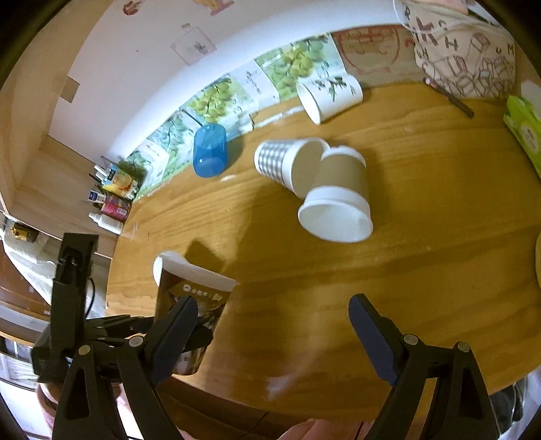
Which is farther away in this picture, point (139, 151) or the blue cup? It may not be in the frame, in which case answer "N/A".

point (139, 151)

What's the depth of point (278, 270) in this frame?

24.7cm

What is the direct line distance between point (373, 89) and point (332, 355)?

40.3cm

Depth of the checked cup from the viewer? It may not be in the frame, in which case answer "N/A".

20.7cm

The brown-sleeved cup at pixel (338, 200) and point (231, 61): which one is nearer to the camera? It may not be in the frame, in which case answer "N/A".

the brown-sleeved cup at pixel (338, 200)

